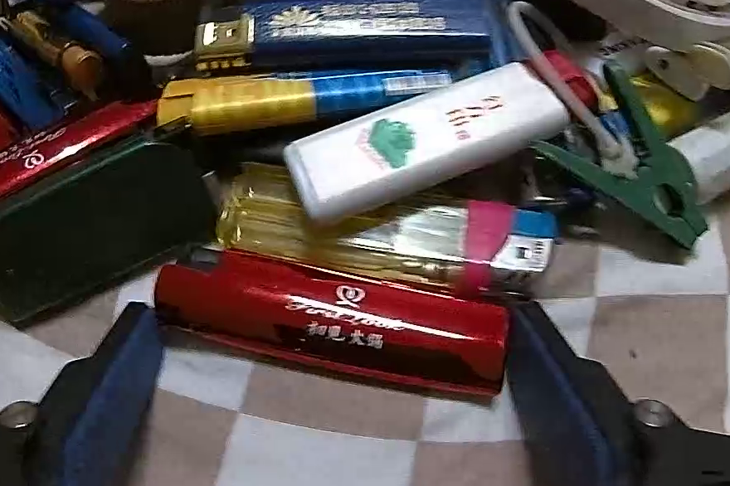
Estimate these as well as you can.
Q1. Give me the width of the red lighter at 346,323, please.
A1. Probably around 2.1 cm.

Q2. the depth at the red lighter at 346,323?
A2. About 10.3 cm from the camera.

